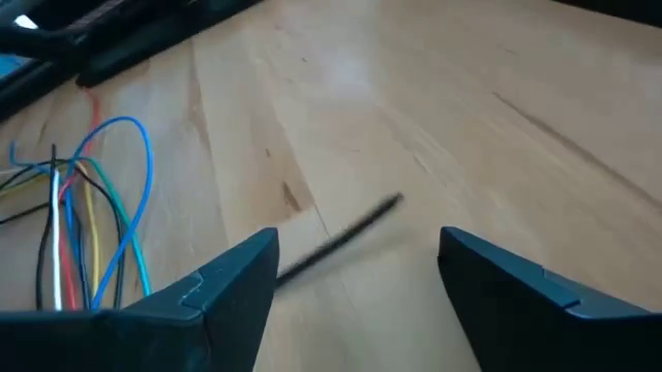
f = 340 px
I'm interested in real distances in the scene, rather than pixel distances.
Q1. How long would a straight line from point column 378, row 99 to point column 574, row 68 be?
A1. 79 mm

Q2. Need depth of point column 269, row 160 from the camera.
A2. 165 mm

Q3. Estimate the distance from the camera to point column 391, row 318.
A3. 103 mm

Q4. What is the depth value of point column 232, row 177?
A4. 169 mm

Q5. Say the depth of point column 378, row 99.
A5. 160 mm

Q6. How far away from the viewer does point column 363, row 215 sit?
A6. 128 mm

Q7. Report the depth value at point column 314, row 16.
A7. 233 mm

